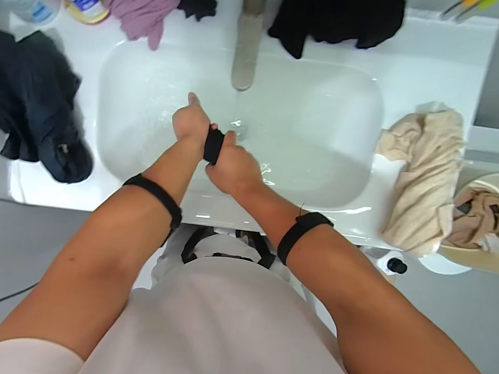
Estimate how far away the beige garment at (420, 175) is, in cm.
49.0
